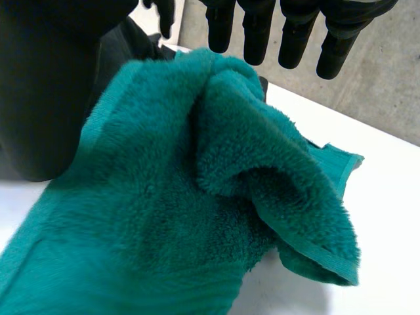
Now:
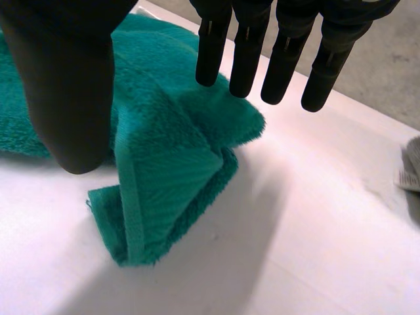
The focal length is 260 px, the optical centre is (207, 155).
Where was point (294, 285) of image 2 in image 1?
out of view
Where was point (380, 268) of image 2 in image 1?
out of view
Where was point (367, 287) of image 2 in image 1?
out of view
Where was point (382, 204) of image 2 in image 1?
out of view
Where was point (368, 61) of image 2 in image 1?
out of view
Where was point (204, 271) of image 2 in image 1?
out of view
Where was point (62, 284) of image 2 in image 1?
out of view
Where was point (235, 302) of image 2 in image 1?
out of view
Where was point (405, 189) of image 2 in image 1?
out of view
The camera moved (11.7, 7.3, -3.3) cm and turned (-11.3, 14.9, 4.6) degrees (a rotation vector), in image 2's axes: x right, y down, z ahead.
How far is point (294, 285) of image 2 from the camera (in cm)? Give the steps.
In image 1: out of view, so can't triangulate
Depth by eye: about 15.3 cm
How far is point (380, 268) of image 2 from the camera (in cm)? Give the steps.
In image 1: out of view, so can't triangulate
Depth by eye: about 18.4 cm
